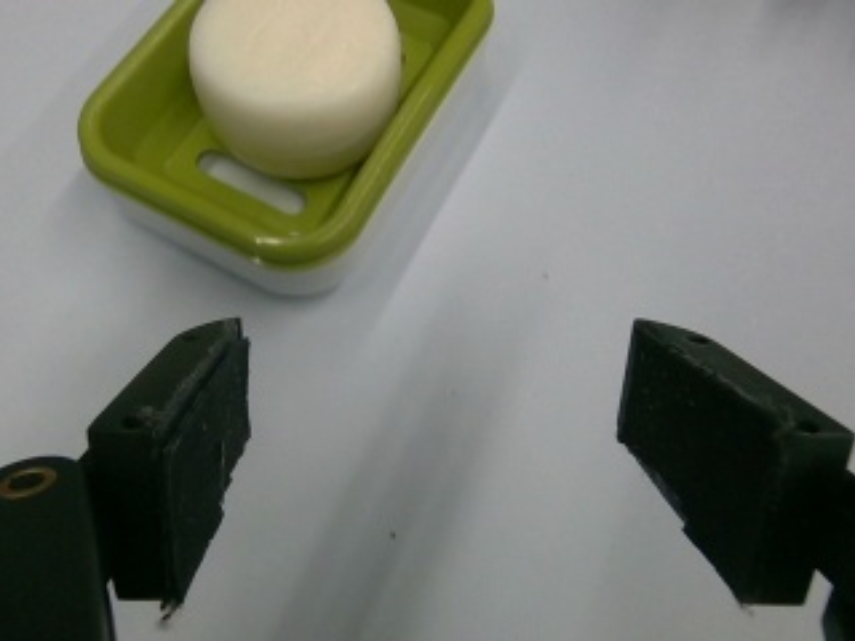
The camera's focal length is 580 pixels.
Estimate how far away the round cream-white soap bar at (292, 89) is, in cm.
17.1
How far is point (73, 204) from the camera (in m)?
0.204
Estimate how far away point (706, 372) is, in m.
0.079
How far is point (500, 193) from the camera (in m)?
0.212
